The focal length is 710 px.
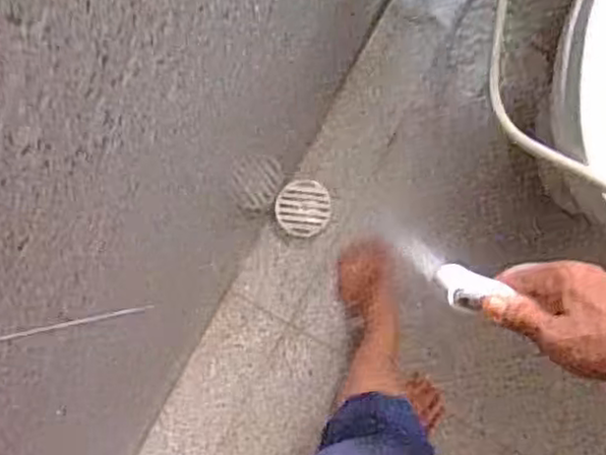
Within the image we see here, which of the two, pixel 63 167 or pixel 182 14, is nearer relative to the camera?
pixel 63 167

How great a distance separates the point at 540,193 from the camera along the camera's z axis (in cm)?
102.8

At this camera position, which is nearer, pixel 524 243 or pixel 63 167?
pixel 63 167

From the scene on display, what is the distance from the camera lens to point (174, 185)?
3.383 feet

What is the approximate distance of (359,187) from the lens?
1073mm

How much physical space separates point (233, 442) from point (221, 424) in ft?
0.11

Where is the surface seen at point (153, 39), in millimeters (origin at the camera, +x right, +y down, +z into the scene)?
(-72, -91, 348)

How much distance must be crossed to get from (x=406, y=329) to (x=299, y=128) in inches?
13.37

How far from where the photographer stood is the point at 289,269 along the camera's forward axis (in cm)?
106.8

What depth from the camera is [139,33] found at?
328 mm

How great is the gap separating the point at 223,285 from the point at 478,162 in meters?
0.42

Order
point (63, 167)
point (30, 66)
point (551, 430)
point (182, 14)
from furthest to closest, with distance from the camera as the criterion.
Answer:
1. point (551, 430)
2. point (182, 14)
3. point (63, 167)
4. point (30, 66)

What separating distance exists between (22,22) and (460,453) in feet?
3.14

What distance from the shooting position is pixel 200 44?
0.42m

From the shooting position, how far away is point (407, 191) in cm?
107.0

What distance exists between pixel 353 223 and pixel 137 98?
2.363ft

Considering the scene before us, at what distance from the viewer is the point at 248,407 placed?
3.505 feet

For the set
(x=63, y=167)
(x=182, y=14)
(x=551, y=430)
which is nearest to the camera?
(x=63, y=167)

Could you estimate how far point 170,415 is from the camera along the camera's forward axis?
3.463ft

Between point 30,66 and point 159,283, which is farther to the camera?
point 159,283

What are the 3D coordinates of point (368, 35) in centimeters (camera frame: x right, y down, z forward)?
(9.8, -28.8, 108.3)

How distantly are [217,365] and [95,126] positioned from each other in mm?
776

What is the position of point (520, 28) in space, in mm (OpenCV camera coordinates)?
(310, -283, 1025)
